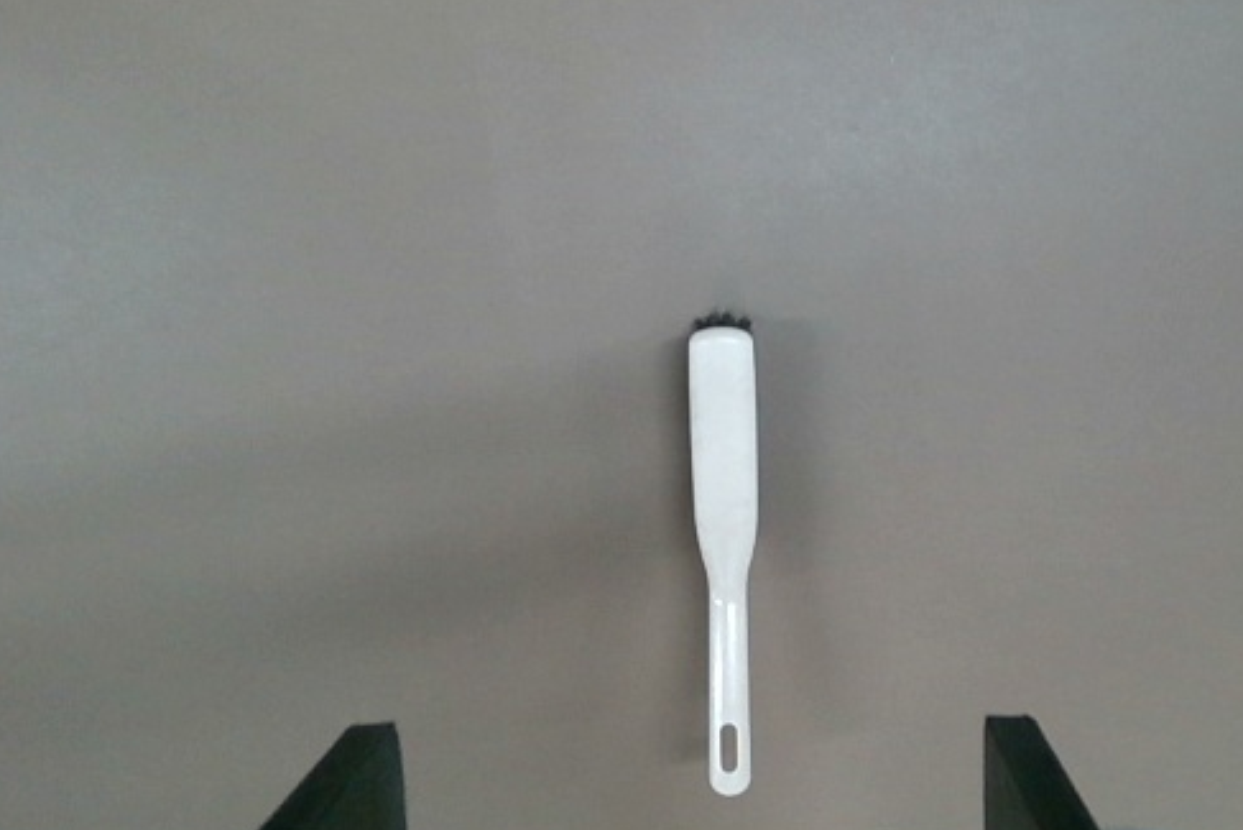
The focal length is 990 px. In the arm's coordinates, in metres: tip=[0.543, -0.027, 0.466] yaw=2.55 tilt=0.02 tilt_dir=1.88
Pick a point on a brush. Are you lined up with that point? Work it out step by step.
Brush: at (726, 529)
Spot straight below the gripper: (721, 385)
Offset right in the picture ≈ 0.001 m
Offset up in the picture ≈ -0.090 m
Picture right, in the arm's axes = (cos(yaw), sin(yaw)) = (cos(2.55), sin(2.55)) = (-0.830, 0.558)
Picture up, in the arm's axes = (-sin(yaw), cos(yaw)) = (-0.558, -0.830)
Move = offset right * picture right + offset up * picture up = 0.001 * (-0.830, 0.558) + (-0.090) * (-0.558, -0.830) = (0.049, 0.075) m
New position = tip + move = (0.543, -0.027) + (0.049, 0.075) = (0.592, 0.048) m
Distance to move = sqrt(0.049^2 + 0.075^2) = 0.090 m
Lined up (within 0.02 m)? 0.090 >= 0.02, so no
